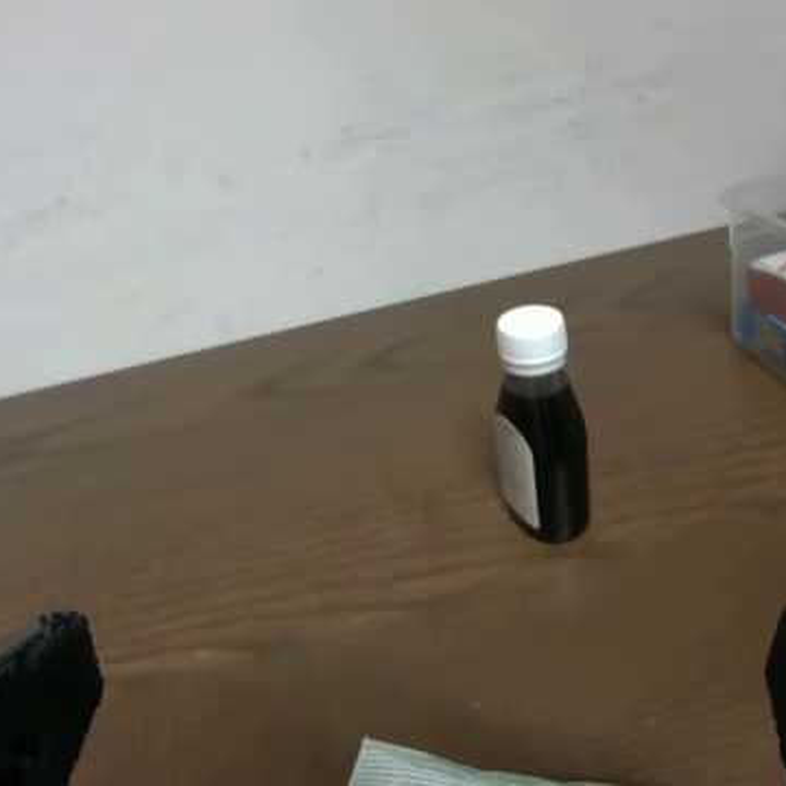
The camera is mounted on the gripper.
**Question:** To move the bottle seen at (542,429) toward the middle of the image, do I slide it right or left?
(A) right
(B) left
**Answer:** (B) left

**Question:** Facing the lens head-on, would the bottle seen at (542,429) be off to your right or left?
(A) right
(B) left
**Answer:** (B) left

